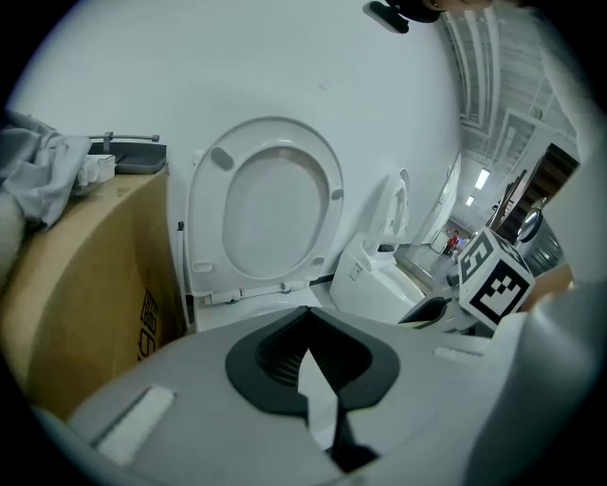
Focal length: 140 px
<question>Find the depth of pixel (392, 268).
A) 414.1 centimetres
B) 197.8 centimetres
C) 94.5 centimetres</question>
<answer>C)</answer>
<question>Is pixel (363, 268) further away from the camera than pixel (206, 236)?
A) Yes
B) No</question>
<answer>A)</answer>
<question>Measured from the camera, is pixel (196, 277) farther than pixel (241, 308)?
A) Yes
B) No</question>
<answer>B)</answer>
